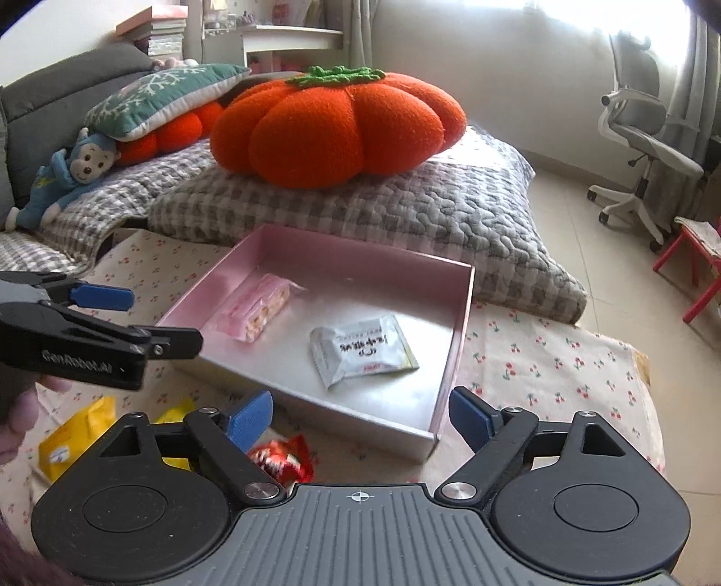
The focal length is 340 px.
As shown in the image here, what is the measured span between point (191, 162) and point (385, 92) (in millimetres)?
446

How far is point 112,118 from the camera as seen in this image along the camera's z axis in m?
0.465

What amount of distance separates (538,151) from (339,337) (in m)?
2.120

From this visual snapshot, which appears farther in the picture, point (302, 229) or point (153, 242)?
point (153, 242)

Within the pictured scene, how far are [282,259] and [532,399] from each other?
322 millimetres

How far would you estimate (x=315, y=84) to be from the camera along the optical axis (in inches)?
14.90

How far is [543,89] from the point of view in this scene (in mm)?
1471

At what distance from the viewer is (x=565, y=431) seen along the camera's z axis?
0.076 m

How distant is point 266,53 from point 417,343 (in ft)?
5.949

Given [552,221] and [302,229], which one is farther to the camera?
[552,221]

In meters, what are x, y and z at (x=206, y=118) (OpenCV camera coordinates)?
(-0.377, -0.468, 0.658)

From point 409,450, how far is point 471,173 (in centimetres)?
42.2

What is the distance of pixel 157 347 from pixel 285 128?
11.34 inches

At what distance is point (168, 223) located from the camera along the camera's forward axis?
444mm

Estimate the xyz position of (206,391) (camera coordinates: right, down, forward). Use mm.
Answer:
(-139, 71, 272)

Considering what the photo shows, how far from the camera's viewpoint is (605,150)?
5.013 feet

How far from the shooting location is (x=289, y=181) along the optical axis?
0.375 m

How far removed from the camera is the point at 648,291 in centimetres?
93.1

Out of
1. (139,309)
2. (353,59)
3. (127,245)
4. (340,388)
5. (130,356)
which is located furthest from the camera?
(353,59)

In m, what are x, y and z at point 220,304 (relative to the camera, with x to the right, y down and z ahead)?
(-0.155, -0.007, 0.347)

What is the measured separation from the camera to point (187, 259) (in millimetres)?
420

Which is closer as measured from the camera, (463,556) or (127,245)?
(463,556)

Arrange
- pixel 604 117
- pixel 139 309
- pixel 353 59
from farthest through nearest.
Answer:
pixel 353 59
pixel 604 117
pixel 139 309
